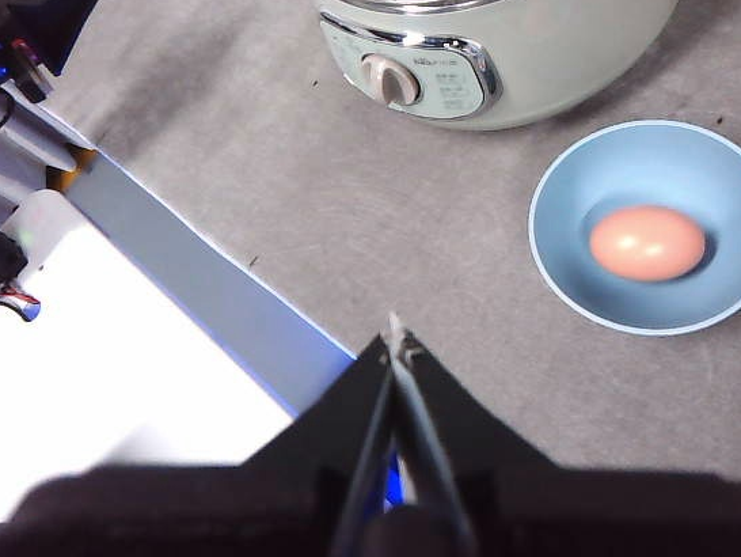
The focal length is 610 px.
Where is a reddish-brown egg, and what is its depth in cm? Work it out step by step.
Position in the image: (649, 242)
Edge pixels: (648, 205), (648, 281)
Size in the image = 281 - 205 = 76 px
True size ≈ 4.2 cm
Distance = focal length * true size / size in the image = 610 * 4.2 / 76 = 33.7 cm
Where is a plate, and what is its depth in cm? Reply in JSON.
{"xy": [562, 245], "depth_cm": 35.9}
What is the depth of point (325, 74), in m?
0.51
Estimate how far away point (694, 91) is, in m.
0.40
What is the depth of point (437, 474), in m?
0.08
